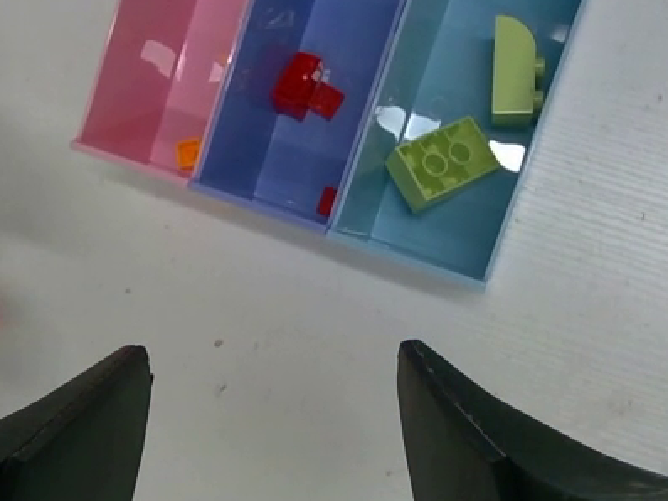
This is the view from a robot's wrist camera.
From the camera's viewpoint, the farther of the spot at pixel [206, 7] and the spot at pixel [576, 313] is the spot at pixel [206, 7].
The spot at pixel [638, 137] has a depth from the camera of 13.5 inches.
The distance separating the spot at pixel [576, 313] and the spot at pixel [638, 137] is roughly 3.7 inches.
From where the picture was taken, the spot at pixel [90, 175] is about 16.7 inches away.
